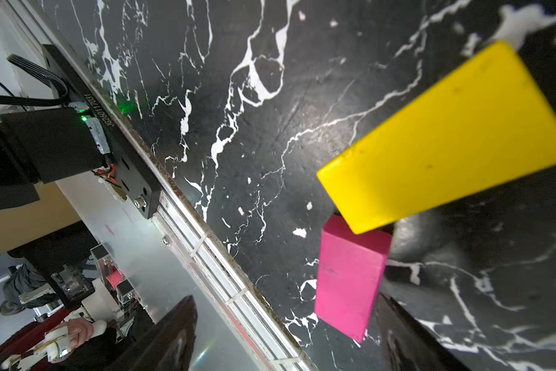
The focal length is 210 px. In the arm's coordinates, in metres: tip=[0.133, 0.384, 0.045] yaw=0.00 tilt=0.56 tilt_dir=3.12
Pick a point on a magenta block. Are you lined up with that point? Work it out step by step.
Magenta block: at (353, 255)
Spot straight below the gripper: (322, 255)
Offset right in the picture: about 0.020 m
Offset up in the picture: about 0.022 m
Picture right, in the arm's axes = (cos(yaw), sin(yaw)) = (cos(0.00), sin(0.00)) = (1.000, 0.000)
Picture up, in the arm's axes = (-sin(yaw), cos(yaw)) = (0.000, 1.000)
Move = offset right * picture right + offset up * picture up = 0.020 * (1.000, 0.000) + 0.022 * (0.000, 1.000) = (0.020, 0.022) m
Target = tip + move = (0.133, 0.384) + (0.020, 0.022) = (0.153, 0.406) m
Length of the move = sqrt(0.020^2 + 0.022^2) = 0.030 m
Lined up (within 0.02 m)? 0.030 >= 0.02, so no
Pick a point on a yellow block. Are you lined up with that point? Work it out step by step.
Yellow block: at (480, 132)
Spot straight below the gripper: (322, 255)
Offset right in the picture: about 0.046 m
Offset up in the picture: about 0.076 m
Picture right, in the arm's axes = (cos(yaw), sin(yaw)) = (cos(0.00), sin(0.00)) = (1.000, 0.000)
Picture up, in the arm's axes = (-sin(yaw), cos(yaw)) = (0.000, 1.000)
Move = offset right * picture right + offset up * picture up = 0.046 * (1.000, 0.000) + 0.076 * (0.000, 1.000) = (0.046, 0.076) m
Target = tip + move = (0.133, 0.384) + (0.046, 0.076) = (0.179, 0.460) m
Length of the move = sqrt(0.046^2 + 0.076^2) = 0.089 m
Lined up (within 0.02 m)? 0.089 >= 0.02, so no
